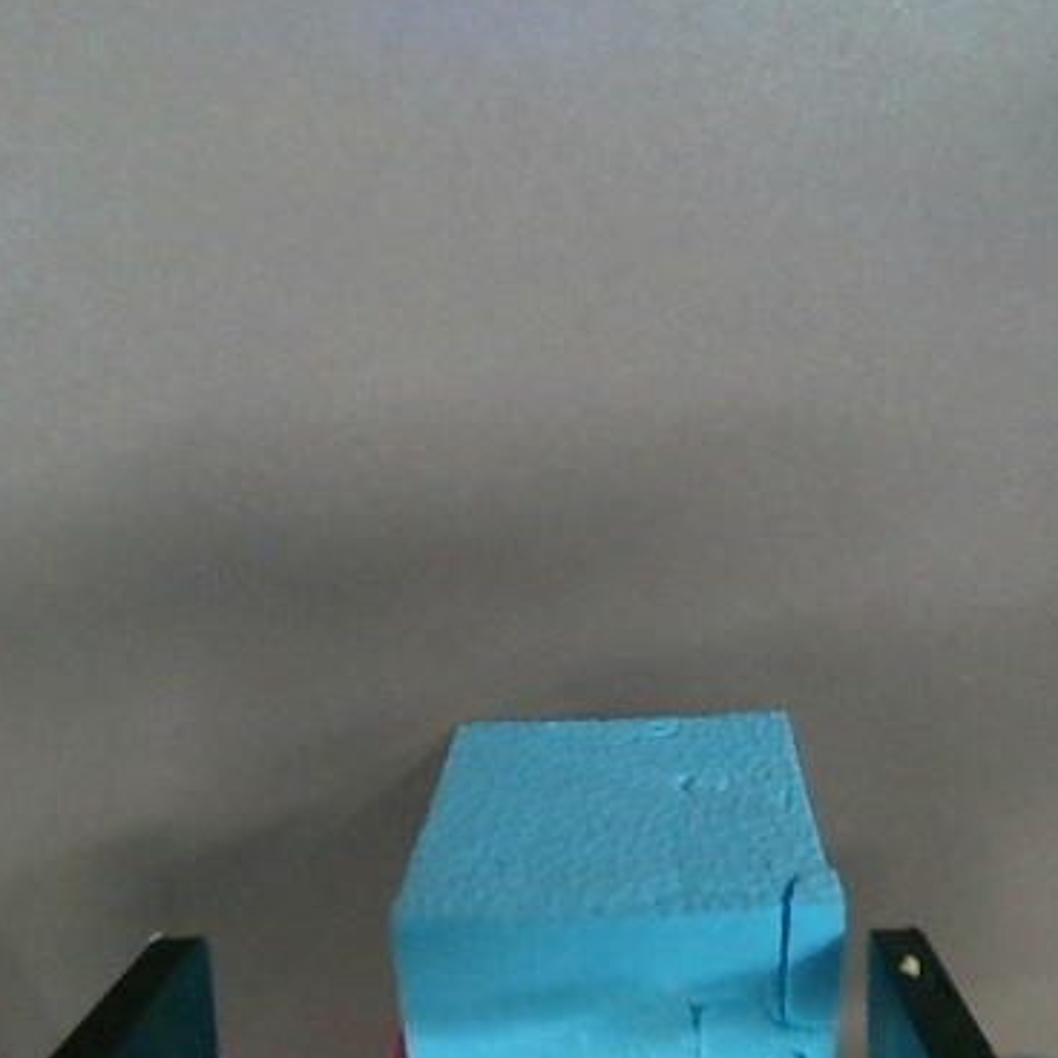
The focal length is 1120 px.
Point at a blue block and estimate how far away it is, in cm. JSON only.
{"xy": [619, 918], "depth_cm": 13.9}
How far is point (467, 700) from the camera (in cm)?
19.7
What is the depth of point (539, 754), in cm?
18.3
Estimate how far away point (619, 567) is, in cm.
18.9
